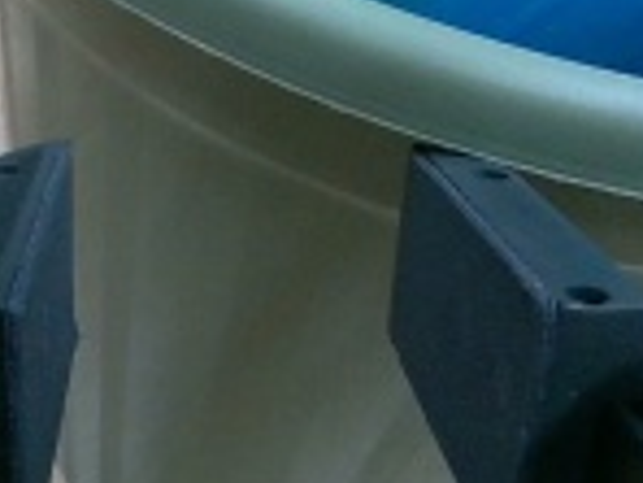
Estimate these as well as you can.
Seen from the camera, the surface at (115, 354) lies at a depth of 7.4 inches.
The vector from the surface at (593, 306) to the surface at (375, 219) has a length of 1.7 inches.
The camera sees the surface at (375, 219) at a depth of 4.6 inches.
The estimated depth of the surface at (180, 424) from the camera is 7.4 inches.
Between the surface at (406, 267) and the surface at (167, 306), the nearer to the camera turns out to be the surface at (406, 267).
